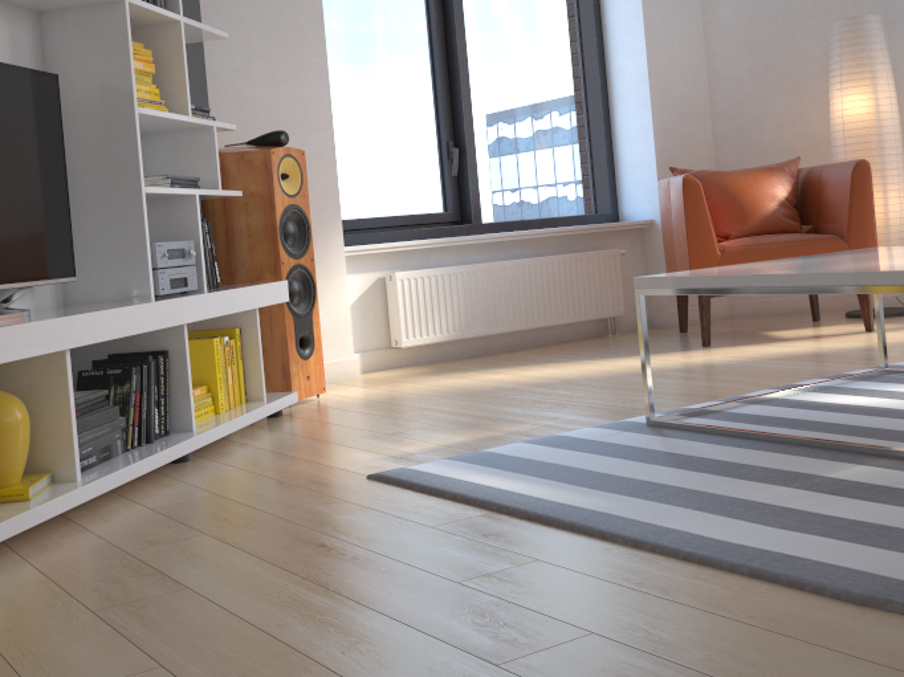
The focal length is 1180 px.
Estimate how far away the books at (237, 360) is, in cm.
425.1
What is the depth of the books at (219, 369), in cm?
422.3
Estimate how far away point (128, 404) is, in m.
3.442
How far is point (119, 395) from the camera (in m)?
3.369
